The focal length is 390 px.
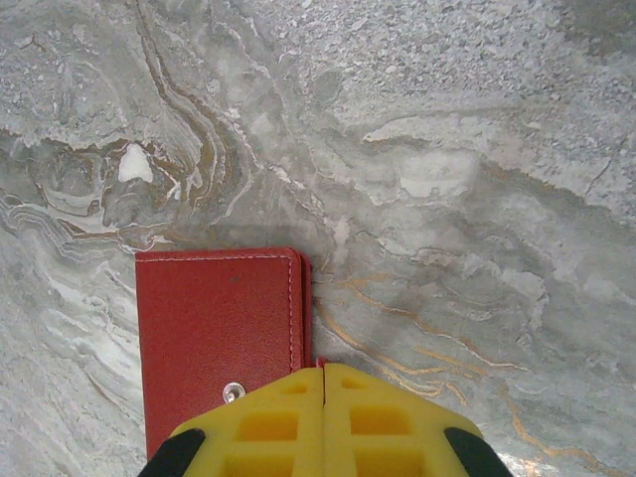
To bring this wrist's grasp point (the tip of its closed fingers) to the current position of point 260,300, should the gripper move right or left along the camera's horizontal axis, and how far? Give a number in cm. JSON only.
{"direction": "left", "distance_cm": 2.1}

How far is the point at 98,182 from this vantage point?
7.35 inches

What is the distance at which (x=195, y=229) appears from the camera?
164 millimetres

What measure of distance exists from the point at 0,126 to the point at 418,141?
0.760 ft

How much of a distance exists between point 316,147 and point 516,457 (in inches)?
4.75

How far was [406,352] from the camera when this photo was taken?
131mm

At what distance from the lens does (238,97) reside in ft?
0.504

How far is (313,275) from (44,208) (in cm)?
15.9

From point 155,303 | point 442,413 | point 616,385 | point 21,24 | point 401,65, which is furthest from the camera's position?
point 21,24

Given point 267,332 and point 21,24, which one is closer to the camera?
point 267,332

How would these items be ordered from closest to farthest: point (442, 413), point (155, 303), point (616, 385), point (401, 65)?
point (442, 413) → point (616, 385) → point (401, 65) → point (155, 303)

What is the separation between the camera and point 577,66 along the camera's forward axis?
109mm

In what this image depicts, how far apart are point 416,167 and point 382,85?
3.1cm

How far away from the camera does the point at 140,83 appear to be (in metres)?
0.174

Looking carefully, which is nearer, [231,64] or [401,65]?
[401,65]

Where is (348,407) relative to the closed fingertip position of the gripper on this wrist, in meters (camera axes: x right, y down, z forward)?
(0.004, -0.004, -0.022)

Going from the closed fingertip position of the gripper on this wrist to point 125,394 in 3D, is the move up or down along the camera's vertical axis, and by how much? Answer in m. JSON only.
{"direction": "down", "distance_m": 0.039}

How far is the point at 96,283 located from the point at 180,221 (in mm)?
62

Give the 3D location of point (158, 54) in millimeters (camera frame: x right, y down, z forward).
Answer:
(-71, -81, 169)

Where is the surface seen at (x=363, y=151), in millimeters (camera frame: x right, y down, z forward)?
(15, -30, 134)

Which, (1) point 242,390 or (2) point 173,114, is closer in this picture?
(1) point 242,390

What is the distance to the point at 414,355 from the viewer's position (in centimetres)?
13.0

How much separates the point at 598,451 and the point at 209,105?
0.178 metres

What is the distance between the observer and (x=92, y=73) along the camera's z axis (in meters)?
0.186

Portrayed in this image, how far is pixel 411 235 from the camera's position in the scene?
5.08 inches

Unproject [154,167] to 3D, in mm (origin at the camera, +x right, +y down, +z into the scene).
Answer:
(-73, -32, 172)

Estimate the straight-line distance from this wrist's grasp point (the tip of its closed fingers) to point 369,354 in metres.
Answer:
0.046
